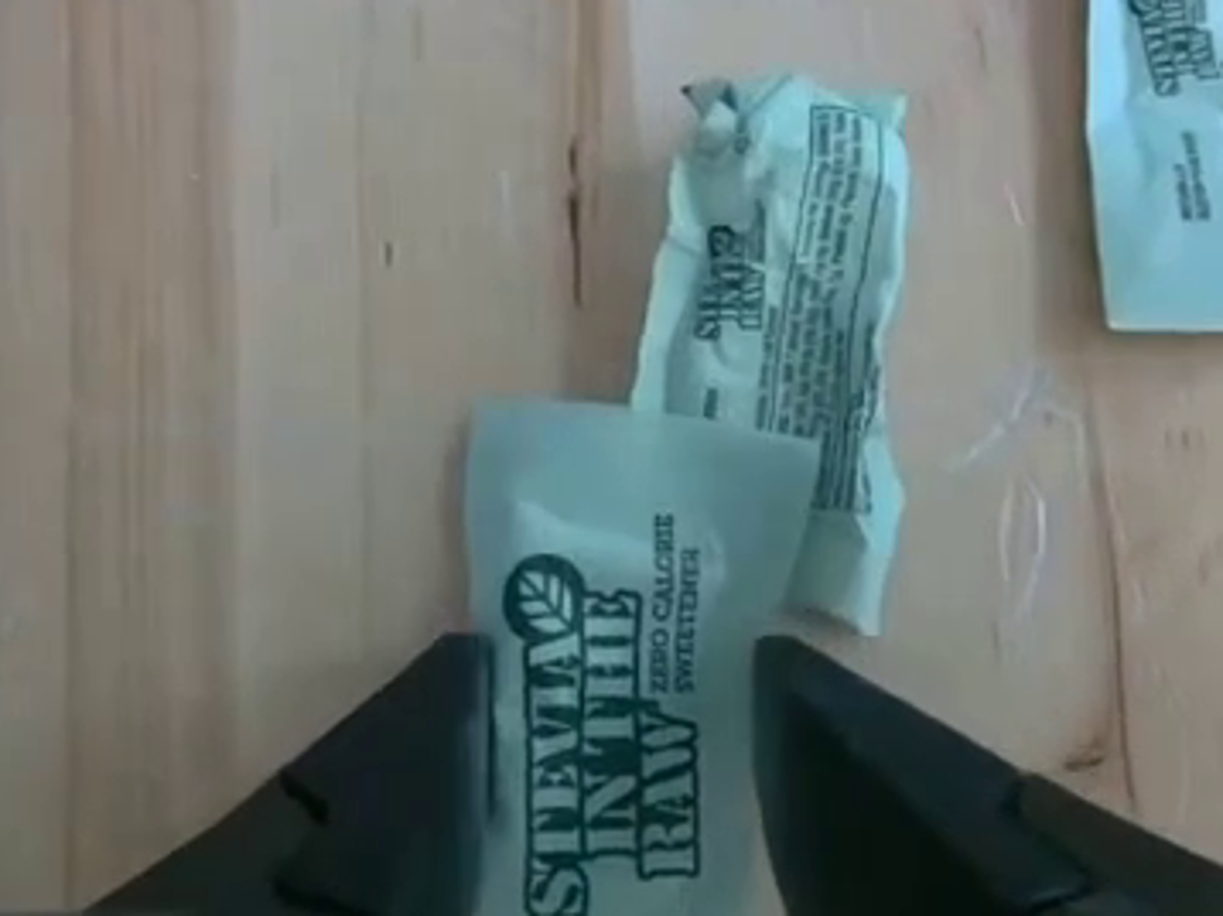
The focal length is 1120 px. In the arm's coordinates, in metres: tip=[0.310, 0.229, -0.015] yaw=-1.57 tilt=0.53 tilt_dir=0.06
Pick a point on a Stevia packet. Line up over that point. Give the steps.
Stevia packet: at (616, 736)
Going straight down, the gripper lands at: (645, 697)
Offset right in the image ≈ -0.003 m
Offset up in the image ≈ -0.004 m
Image right, in the arm's axes = (cos(yaw), sin(yaw)) = (cos(-1.57), sin(-1.57)) = (0.001, -1.000)
Image up, in the arm's axes = (-sin(yaw), cos(yaw)) = (1.000, 0.001)
Move = offset right * image right + offset up * image up = -0.003 * (0.001, -1.000) + (-0.004) * (1.000, 0.001) = (-0.004, 0.003) m
New position = tip + move = (0.310, 0.229) + (-0.004, 0.003) = (0.306, 0.232) m
Length of the move = sqrt((-0.004)^2 + 0.003^2) = 0.005 m
Lined up already (within 0.02 m)? 0.005 < 0.02, so yes
